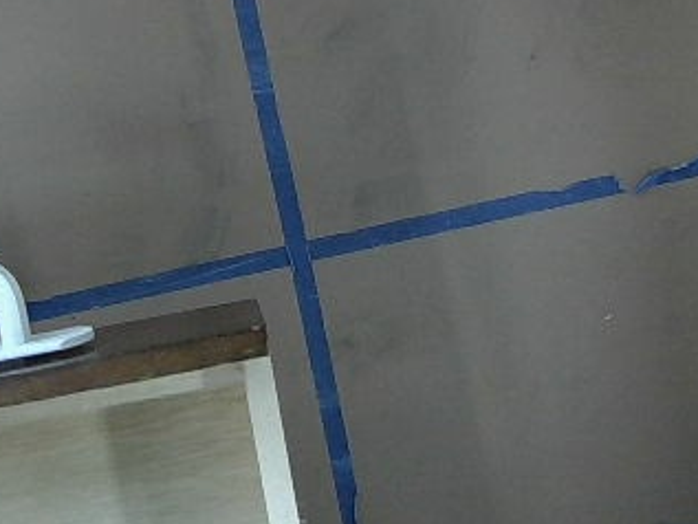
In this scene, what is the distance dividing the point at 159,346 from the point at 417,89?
0.219 meters

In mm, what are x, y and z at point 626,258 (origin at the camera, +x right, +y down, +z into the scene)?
(131, -2, 499)

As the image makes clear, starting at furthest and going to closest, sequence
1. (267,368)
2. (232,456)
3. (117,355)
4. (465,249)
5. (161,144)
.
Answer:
1. (465,249)
2. (161,144)
3. (232,456)
4. (267,368)
5. (117,355)

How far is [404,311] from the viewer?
19.23 inches

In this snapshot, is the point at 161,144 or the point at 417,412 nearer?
the point at 161,144

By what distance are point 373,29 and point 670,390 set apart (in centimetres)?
22.7

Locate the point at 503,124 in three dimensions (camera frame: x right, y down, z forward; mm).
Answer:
(71, -64, 478)

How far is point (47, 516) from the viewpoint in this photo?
363mm

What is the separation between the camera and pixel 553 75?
47.7 centimetres

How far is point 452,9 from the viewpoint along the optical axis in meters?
0.465

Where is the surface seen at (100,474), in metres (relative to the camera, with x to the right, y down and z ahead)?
(-0.089, 0.076, 0.364)

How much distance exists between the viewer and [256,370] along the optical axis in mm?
317

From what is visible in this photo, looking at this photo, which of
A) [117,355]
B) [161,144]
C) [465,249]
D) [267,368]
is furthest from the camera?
[465,249]

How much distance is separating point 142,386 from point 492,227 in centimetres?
23.5

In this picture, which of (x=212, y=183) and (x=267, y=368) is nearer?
(x=267, y=368)

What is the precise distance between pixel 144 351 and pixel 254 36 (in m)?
0.204

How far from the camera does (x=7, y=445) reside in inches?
14.15

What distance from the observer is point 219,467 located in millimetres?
370

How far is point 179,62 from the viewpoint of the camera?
0.452 m

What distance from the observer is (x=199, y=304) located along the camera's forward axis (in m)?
0.474

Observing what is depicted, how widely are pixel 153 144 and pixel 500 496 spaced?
0.783 ft

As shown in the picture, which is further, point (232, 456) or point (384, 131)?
point (384, 131)

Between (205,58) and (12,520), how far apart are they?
0.213 m
